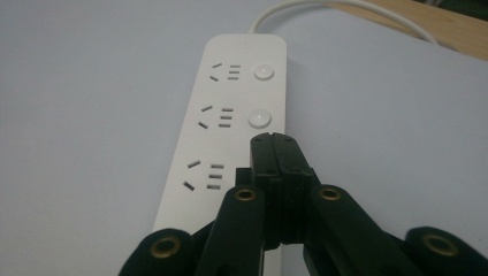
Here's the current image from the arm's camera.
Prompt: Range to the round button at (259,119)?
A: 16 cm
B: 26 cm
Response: A

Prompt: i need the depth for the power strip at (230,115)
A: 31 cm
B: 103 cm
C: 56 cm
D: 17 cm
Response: D

